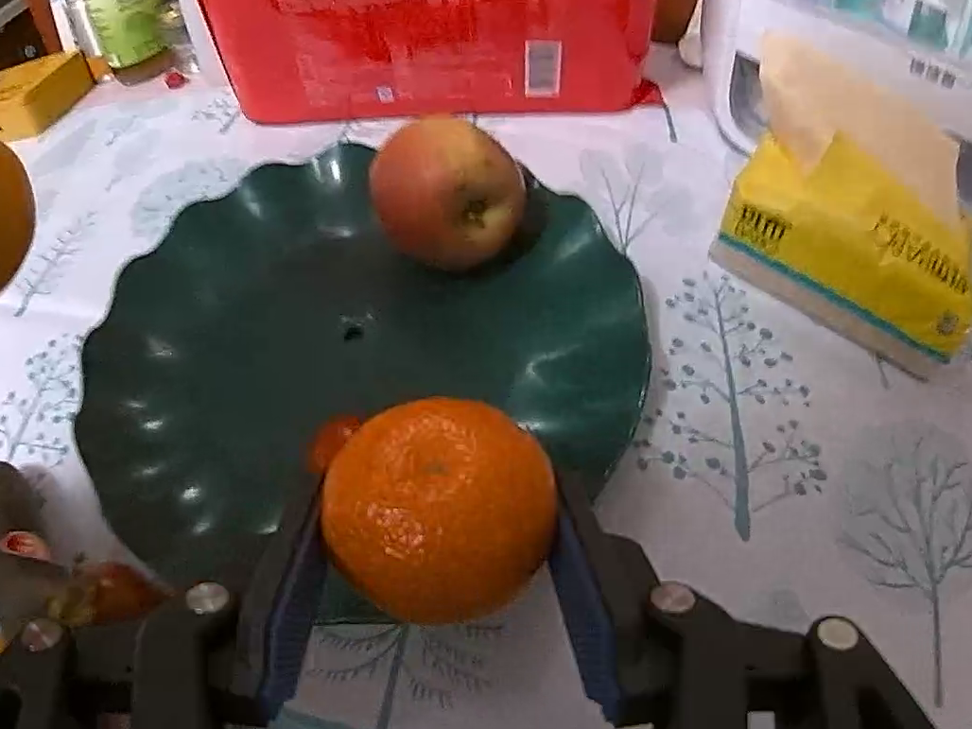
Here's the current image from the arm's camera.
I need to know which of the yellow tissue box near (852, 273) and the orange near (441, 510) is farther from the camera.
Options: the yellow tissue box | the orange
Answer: the yellow tissue box
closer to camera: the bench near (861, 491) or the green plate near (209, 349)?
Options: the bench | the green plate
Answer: the bench
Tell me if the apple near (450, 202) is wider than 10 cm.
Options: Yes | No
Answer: No
